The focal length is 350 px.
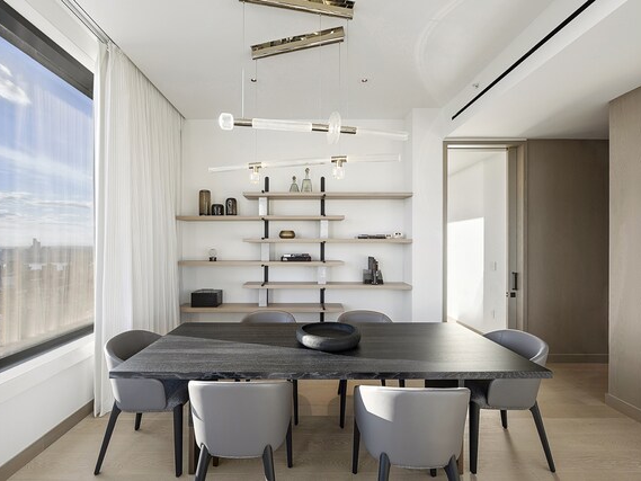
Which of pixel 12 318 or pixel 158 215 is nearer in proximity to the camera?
pixel 12 318

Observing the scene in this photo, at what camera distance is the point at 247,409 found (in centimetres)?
160

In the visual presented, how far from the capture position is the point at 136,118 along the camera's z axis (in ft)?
10.2

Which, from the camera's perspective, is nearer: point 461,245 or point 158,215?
point 158,215

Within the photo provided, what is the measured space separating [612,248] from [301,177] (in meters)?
3.11

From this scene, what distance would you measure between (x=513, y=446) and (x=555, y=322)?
2.09 meters

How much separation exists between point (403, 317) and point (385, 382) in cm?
101

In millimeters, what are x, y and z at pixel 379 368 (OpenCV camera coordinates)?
(289, 637, 1759)

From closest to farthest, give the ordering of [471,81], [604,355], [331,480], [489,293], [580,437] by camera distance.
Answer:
[331,480]
[580,437]
[471,81]
[604,355]
[489,293]

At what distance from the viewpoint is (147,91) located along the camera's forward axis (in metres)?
3.32

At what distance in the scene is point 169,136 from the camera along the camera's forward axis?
387 centimetres

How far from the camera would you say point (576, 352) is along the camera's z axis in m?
4.04

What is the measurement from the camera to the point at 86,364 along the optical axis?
2.76 m

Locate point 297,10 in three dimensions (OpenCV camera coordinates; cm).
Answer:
(-15, -148, 227)

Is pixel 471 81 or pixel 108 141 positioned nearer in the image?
pixel 108 141

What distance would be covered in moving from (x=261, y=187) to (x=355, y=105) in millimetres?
1436

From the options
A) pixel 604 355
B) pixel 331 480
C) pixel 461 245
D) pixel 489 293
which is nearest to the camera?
pixel 331 480

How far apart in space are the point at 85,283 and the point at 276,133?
2636 mm

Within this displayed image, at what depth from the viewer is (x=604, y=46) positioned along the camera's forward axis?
7.02 ft

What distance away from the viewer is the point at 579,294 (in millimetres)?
4016

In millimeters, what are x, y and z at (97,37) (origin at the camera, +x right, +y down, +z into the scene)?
(-1705, -1549, 2656)

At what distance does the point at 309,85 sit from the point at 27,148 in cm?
231

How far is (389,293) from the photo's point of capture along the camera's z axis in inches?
171
